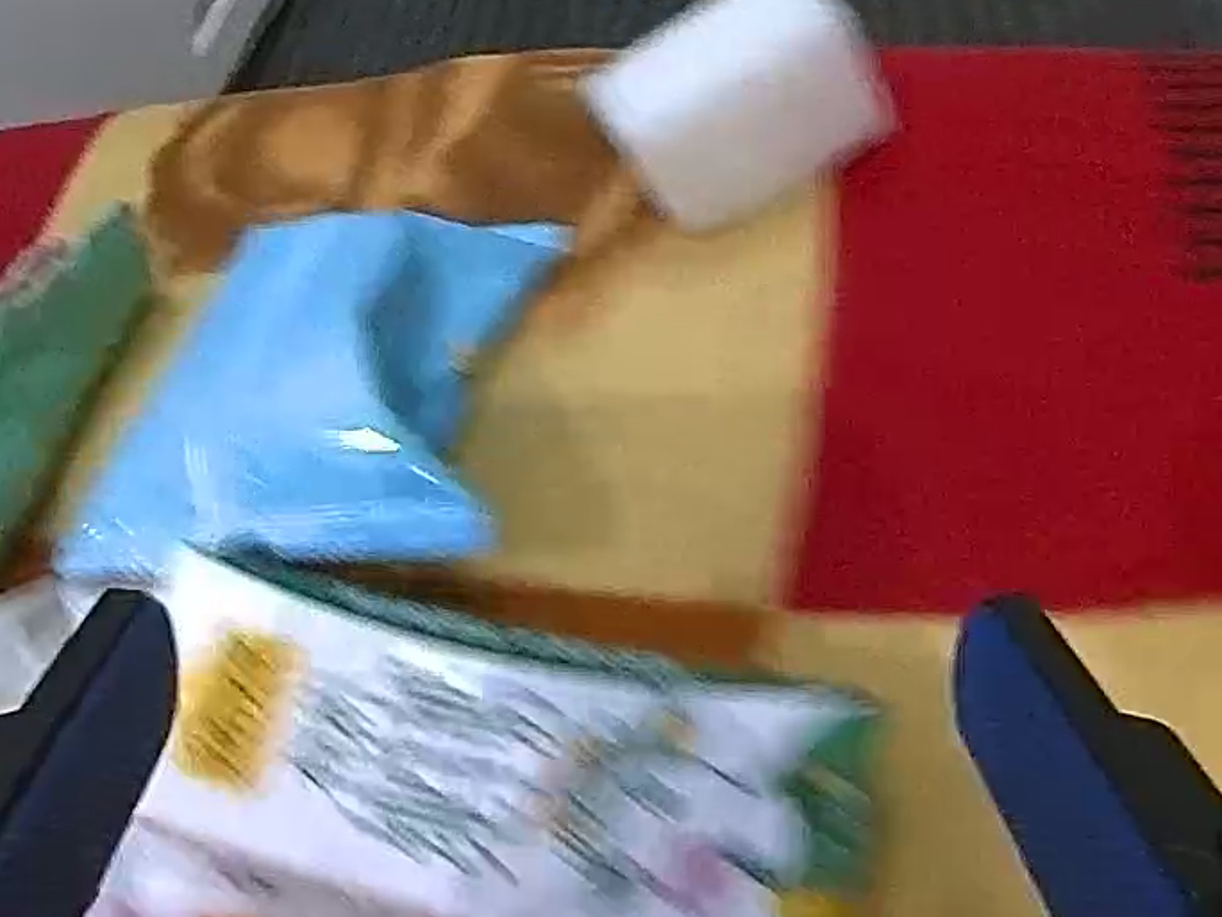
Say the depth of the white foam block at pixel (742, 97).

23 cm.

How far do you reckon the blue packet at pixel (295, 428) is from the white foam block at pixel (742, 97)?

12 cm.

Would you mind estimating how wide the white foam block at pixel (742, 97) is?

6 cm.

How far from the camera would you say the blue packet at pixel (295, 428) is?

20 cm.

